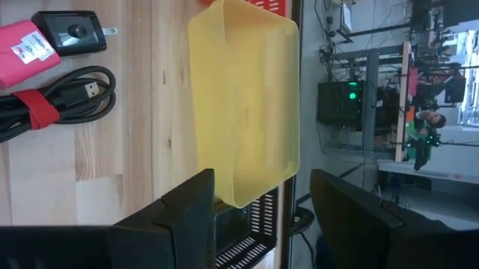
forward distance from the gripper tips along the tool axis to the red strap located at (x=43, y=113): 7.6 cm
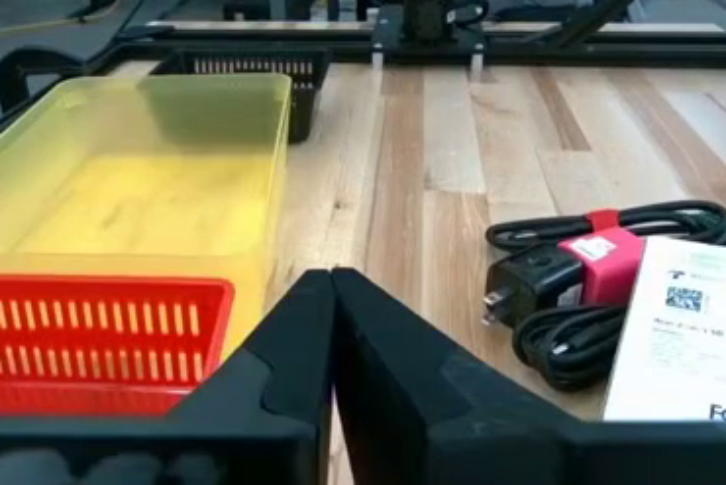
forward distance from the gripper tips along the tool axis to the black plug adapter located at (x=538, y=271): 18.4 cm
